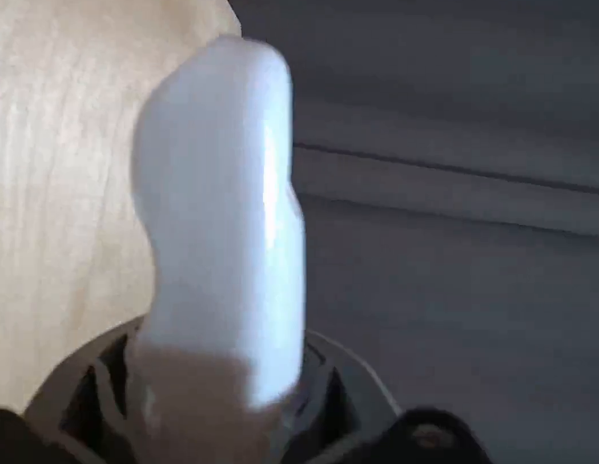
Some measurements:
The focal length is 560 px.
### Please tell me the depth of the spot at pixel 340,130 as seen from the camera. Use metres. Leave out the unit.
0.945

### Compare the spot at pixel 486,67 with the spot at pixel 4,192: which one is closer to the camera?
spot at pixel 4,192

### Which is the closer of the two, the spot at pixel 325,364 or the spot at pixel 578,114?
spot at pixel 325,364

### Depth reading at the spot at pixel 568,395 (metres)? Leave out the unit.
0.978

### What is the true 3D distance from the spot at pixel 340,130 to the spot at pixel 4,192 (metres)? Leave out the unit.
0.829

